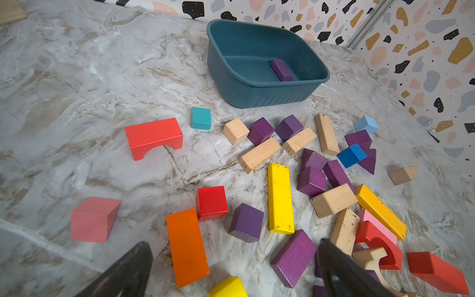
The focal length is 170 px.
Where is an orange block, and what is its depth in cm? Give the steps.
Position in the image: (188, 255)
Endpoints: (171, 251), (203, 244)
Span in the image = √((203 - 171)² + (251 - 244)²) = 33 px
Actual span ≈ 2.9 cm
Distance = focal length × actual span / span in the image = 170 × 2.9 / 33 = 14.9 cm
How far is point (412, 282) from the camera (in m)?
0.243
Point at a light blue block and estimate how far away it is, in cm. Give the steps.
Position in the image: (200, 113)
Endpoints: (201, 108), (201, 129)
Span in the image = 129 - 108 = 21 px
Actual span ≈ 3.1 cm
Distance = focal length × actual span / span in the image = 170 × 3.1 / 21 = 25.1 cm
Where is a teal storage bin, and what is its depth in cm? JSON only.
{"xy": [245, 44], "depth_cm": 36.2}
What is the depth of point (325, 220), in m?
0.248
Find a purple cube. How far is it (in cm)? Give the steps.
Position in the image: (289, 264)
Endpoints: (279, 278), (310, 239)
Span in the image = √((310 - 279)² + (278 - 239)²) = 50 px
Actual span ≈ 5.7 cm
Distance = focal length × actual span / span in the image = 170 × 5.7 / 50 = 19.4 cm
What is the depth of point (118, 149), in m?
0.201
